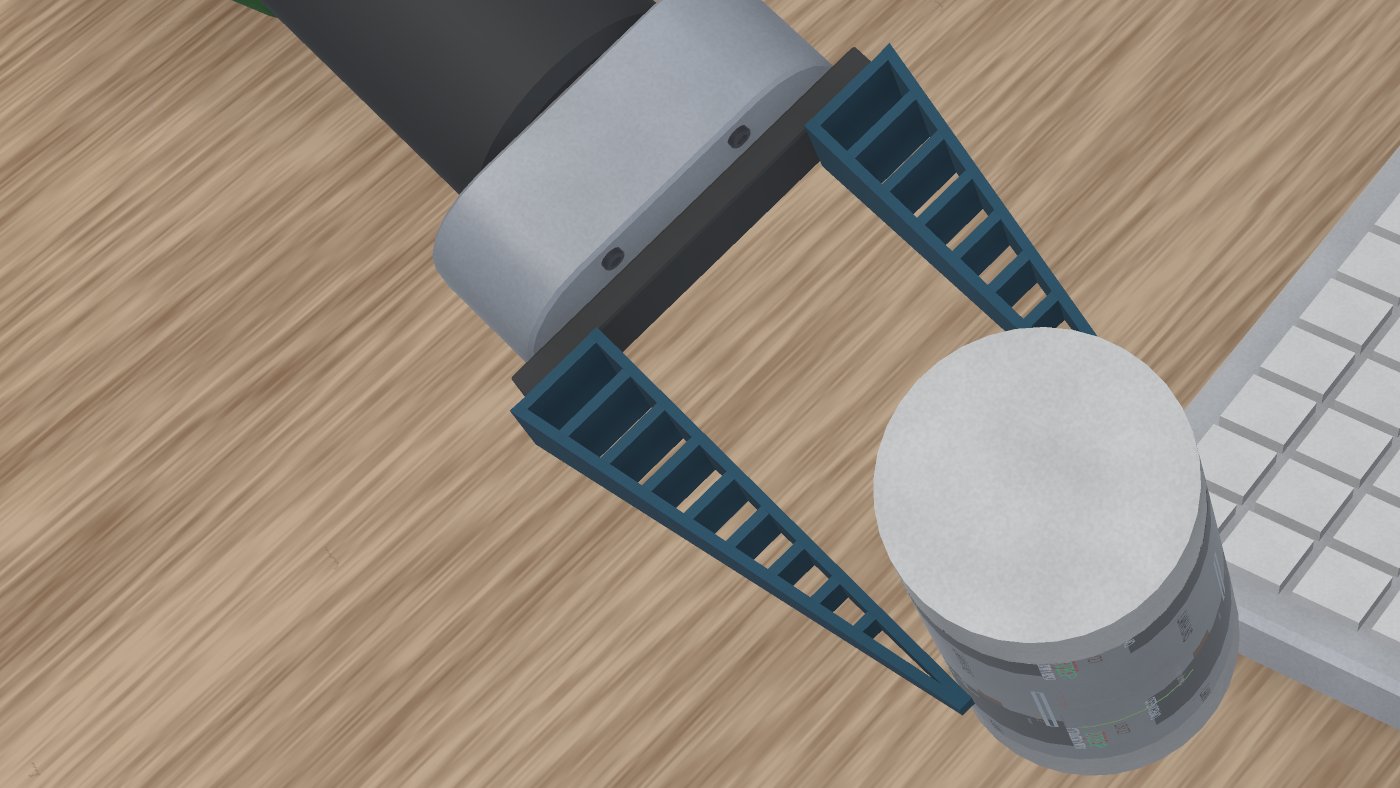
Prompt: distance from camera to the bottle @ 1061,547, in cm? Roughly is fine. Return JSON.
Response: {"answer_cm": 70}

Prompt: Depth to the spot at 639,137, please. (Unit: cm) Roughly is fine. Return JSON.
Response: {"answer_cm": 80}

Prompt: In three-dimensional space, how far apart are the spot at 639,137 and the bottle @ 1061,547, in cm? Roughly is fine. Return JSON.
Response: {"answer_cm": 14}

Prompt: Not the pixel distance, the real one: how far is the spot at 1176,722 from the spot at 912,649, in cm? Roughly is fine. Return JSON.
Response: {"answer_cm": 5}

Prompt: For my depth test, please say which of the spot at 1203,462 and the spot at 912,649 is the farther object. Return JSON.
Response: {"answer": "spot at 1203,462"}

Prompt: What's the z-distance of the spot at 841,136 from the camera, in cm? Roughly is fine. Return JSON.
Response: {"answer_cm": 82}

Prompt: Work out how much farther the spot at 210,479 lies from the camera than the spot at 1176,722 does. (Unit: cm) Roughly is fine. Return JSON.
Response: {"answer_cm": 15}

